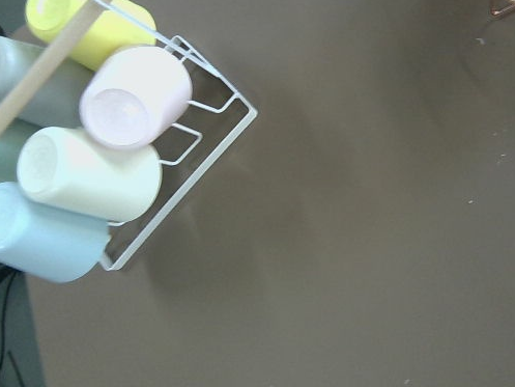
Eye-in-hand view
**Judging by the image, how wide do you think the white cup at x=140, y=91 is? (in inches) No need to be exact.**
4 inches

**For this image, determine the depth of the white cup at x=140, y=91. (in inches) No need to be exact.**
14 inches

